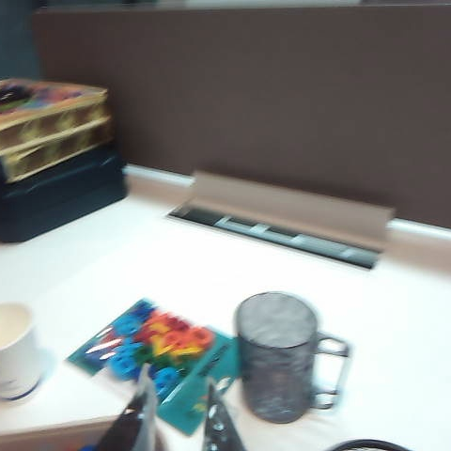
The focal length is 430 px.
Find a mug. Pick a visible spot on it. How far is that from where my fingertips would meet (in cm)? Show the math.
Where the fingertips would meet: pixel (177, 390), depth ≈ 9.6 cm
Mug: pixel (280, 338), depth ≈ 36.8 cm
Forward = object depth − fingertip depth = 36.8 − 9.6 = 27.2 cm
Right of the fingertips ≈ 6.3 cm
Down from the fingertips ≈ 6.1 cm
Distance = √(forward² + right² + down²) = √(27.2² + 6.3² + 6.1²) = 28.6 cm
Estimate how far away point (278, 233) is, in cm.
71.3
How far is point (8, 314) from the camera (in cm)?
44.6
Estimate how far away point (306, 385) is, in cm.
38.8
